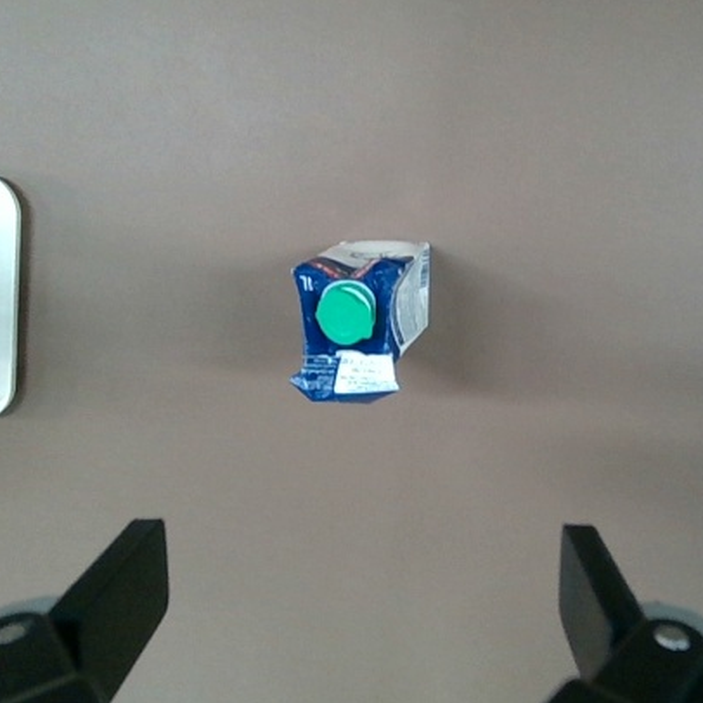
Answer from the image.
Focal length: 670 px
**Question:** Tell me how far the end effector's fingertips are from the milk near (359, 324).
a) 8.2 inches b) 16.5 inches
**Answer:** a

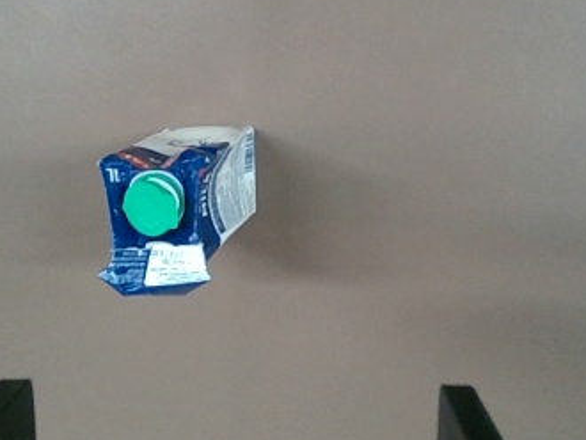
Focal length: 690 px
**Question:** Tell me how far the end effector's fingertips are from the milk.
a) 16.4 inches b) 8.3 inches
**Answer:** b

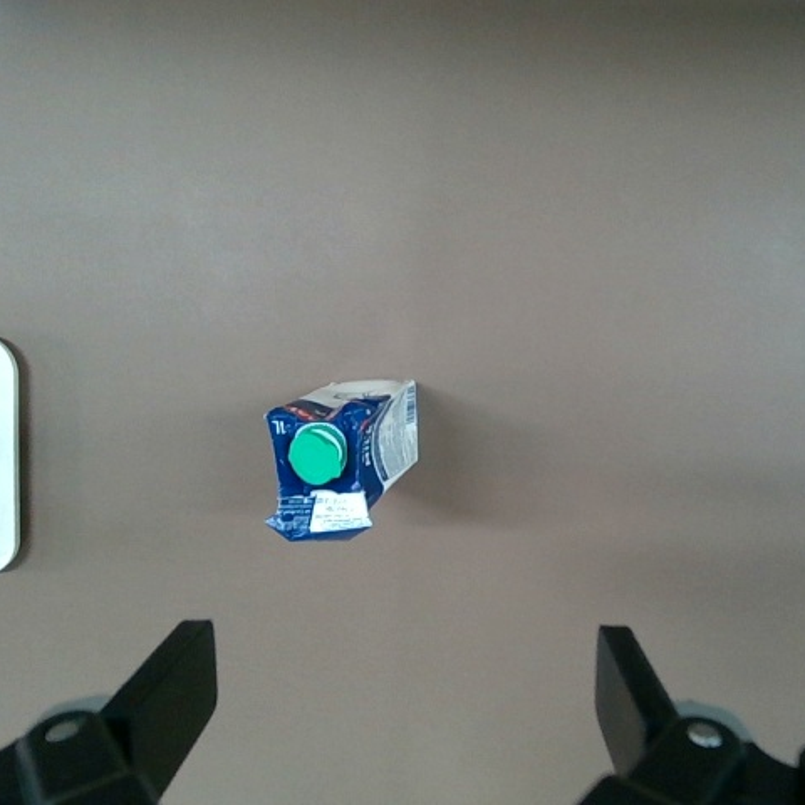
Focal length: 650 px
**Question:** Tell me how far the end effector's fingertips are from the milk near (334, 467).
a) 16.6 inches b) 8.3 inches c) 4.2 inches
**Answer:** b

